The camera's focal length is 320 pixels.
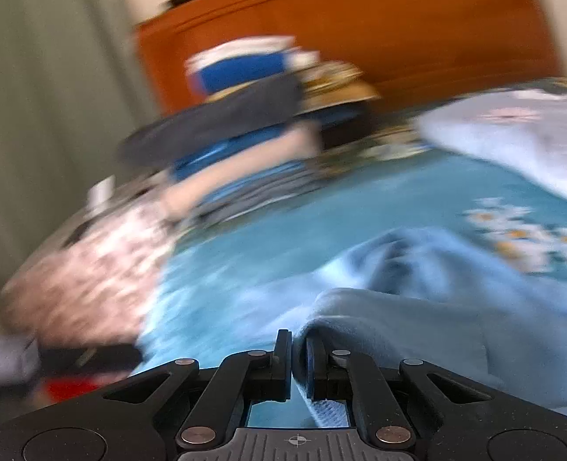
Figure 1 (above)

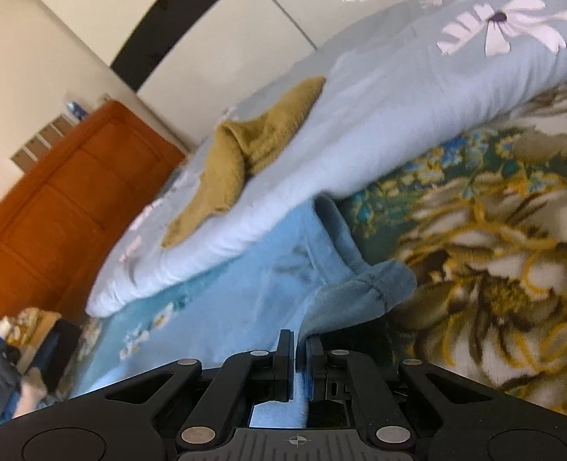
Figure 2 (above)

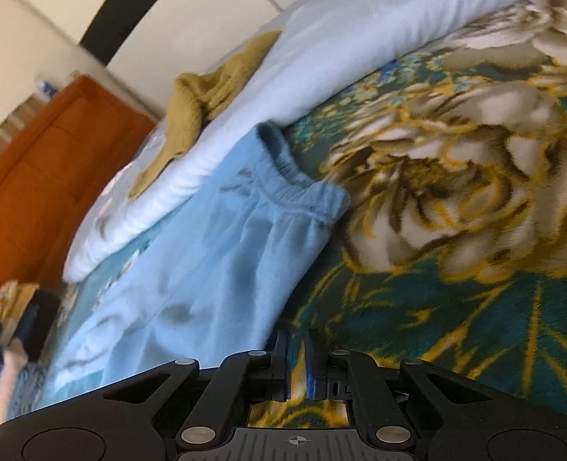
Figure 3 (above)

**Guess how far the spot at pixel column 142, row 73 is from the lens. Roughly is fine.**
Along the camera's viewing axis, the spot at pixel column 142, row 73 is 177 centimeters out.

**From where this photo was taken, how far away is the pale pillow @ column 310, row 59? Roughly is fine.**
In camera coordinates, the pale pillow @ column 310, row 59 has a depth of 33 centimeters.

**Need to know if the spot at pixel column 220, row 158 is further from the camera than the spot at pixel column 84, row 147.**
no

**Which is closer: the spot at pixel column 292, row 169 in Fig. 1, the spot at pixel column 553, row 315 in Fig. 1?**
Between the spot at pixel column 292, row 169 in Fig. 1 and the spot at pixel column 553, row 315 in Fig. 1, the one that comes first in depth is the spot at pixel column 553, row 315 in Fig. 1.

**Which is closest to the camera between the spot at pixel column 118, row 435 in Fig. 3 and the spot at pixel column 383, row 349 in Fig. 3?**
Measured from the camera, the closer of the spot at pixel column 118, row 435 in Fig. 3 and the spot at pixel column 383, row 349 in Fig. 3 is the spot at pixel column 118, row 435 in Fig. 3.

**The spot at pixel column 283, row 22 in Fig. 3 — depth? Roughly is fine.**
The camera is separated from the spot at pixel column 283, row 22 in Fig. 3 by 93 centimeters.

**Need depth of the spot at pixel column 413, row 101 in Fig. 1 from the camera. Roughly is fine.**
The camera's distance to the spot at pixel column 413, row 101 in Fig. 1 comes out to 106 centimeters.

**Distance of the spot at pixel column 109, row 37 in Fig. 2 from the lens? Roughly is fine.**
The distance between the lens and the spot at pixel column 109, row 37 in Fig. 2 is 161 centimeters.

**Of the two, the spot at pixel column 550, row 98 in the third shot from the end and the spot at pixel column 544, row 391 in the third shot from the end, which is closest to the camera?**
When the spot at pixel column 550, row 98 in the third shot from the end and the spot at pixel column 544, row 391 in the third shot from the end are compared by distance to the camera, the closer is the spot at pixel column 544, row 391 in the third shot from the end.

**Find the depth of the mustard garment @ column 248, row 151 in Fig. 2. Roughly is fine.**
The scene depth at the mustard garment @ column 248, row 151 in Fig. 2 is 50 centimeters.

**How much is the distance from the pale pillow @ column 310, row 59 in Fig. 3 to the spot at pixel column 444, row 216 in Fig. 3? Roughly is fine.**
The real-world distance between the pale pillow @ column 310, row 59 in Fig. 3 and the spot at pixel column 444, row 216 in Fig. 3 is approximately 26 centimeters.

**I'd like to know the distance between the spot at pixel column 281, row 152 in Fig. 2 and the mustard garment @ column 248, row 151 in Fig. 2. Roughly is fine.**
The spot at pixel column 281, row 152 in Fig. 2 and the mustard garment @ column 248, row 151 in Fig. 2 sit about 5 centimeters from each other.

